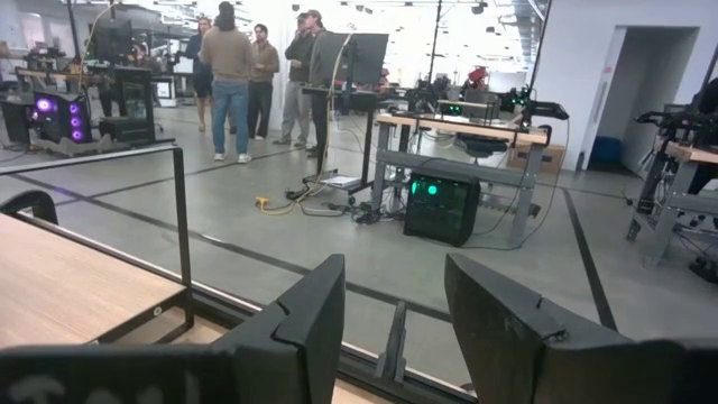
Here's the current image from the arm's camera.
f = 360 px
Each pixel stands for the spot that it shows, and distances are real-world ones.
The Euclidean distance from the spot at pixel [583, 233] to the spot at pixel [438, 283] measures 1.71 m.
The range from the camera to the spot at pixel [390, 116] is 2.74 m.
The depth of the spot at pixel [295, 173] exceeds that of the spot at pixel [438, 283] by 1.90 m.
